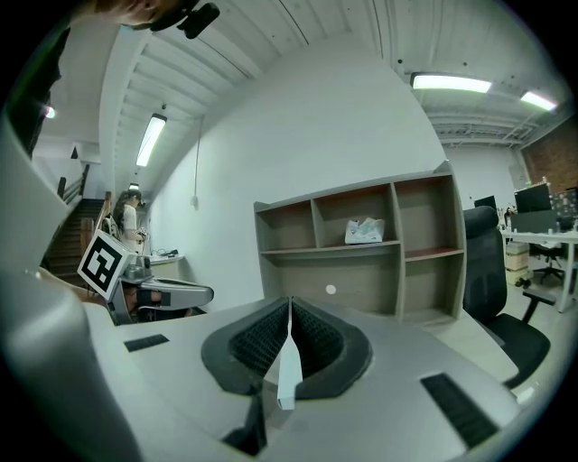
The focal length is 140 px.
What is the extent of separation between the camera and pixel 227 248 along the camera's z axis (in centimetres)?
103.4

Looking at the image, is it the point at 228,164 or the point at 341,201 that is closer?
the point at 341,201

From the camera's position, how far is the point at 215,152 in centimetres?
115.0

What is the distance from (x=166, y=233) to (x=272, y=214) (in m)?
2.31

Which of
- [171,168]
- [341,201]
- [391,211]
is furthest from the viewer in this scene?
[171,168]

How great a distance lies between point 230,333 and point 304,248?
55.8 cm

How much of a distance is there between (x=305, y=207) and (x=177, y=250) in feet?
6.48

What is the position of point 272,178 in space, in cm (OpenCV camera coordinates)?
(-10.8, -32.5, 81.8)

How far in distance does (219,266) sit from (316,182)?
103.0 centimetres

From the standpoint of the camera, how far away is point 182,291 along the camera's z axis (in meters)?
0.15

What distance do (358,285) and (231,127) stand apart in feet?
5.13

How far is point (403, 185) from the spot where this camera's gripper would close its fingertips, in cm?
59.3

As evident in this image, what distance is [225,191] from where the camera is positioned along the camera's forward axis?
3.439 ft

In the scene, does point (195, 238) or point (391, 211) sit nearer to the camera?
point (391, 211)

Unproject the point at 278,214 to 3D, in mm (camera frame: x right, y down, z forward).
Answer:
(-64, -93, 785)

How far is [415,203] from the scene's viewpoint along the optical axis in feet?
1.49

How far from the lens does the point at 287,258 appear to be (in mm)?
755

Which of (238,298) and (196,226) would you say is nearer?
(238,298)

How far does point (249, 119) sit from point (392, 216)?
1226 millimetres

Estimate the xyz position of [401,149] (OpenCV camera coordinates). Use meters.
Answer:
(0.519, -0.377, 0.475)

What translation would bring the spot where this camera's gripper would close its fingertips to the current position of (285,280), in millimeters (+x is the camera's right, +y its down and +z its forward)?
(-15, 235, 657)

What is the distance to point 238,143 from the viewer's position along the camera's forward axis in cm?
98.2

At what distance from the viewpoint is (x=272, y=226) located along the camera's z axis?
0.80 m

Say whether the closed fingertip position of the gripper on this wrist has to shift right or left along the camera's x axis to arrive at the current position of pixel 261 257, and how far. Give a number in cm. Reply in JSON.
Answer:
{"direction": "left", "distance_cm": 13.9}

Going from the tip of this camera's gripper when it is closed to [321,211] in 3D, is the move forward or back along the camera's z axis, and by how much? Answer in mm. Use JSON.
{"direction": "forward", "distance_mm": 542}

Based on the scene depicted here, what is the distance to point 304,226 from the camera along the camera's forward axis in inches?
27.91

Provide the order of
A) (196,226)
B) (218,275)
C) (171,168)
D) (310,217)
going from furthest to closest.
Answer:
(171,168) > (196,226) > (218,275) > (310,217)
